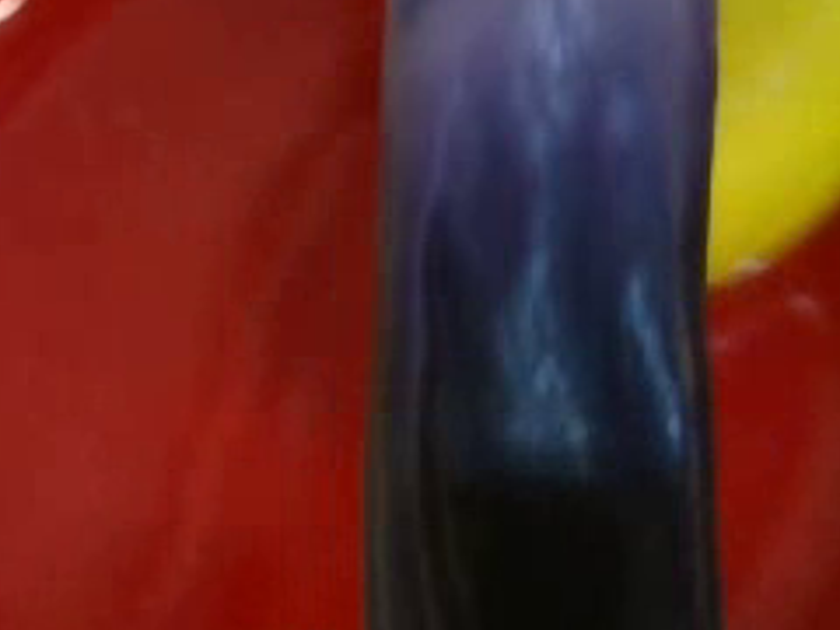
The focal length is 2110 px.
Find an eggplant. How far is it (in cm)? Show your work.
Position in the image: (544, 589)
Edge pixels: (380, 348), (702, 340)
Apparent span = sqrt((702 - 380)^2 + (348 - 340)^2) = 322 px
Actual span: about 2.4 cm
Depth = focal length * actual span / apparent span = 2110 * 2.4 / 322 = 15.7 cm
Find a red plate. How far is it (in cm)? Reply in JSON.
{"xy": [40, 323], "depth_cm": 42.8}
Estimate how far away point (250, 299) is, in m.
0.418
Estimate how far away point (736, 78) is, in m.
0.333
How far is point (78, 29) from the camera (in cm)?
43.1
